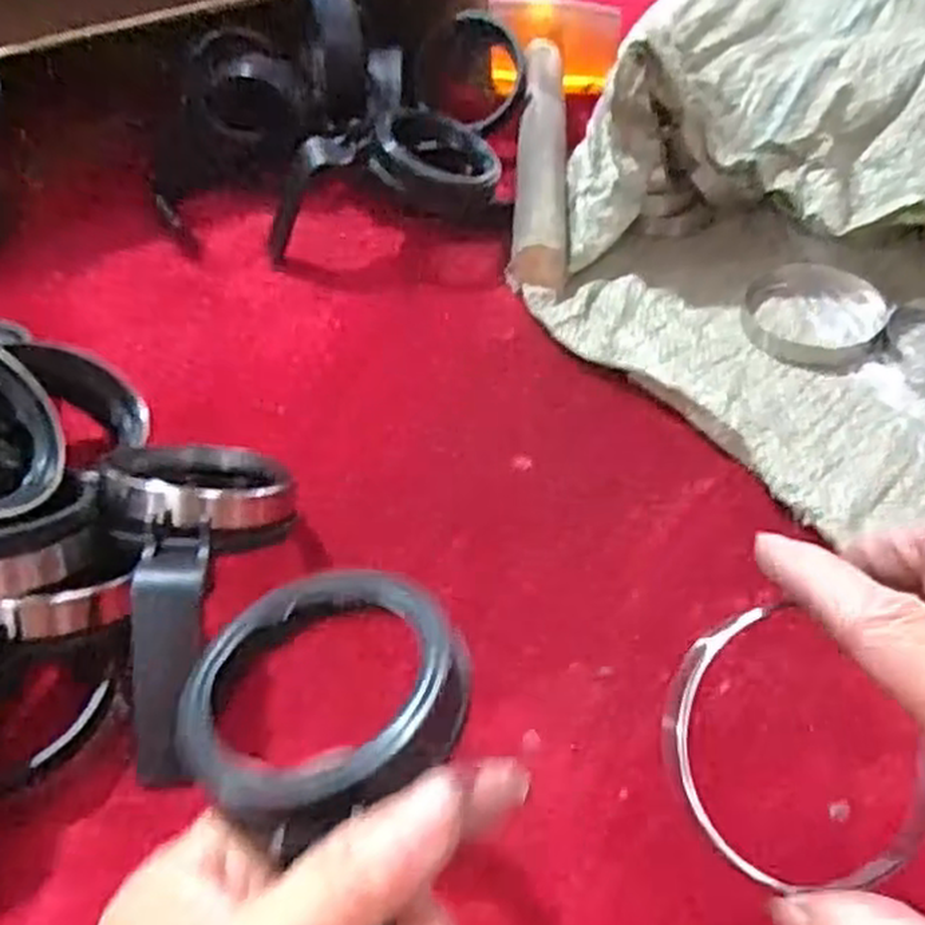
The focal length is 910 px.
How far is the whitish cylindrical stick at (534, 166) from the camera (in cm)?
54.0
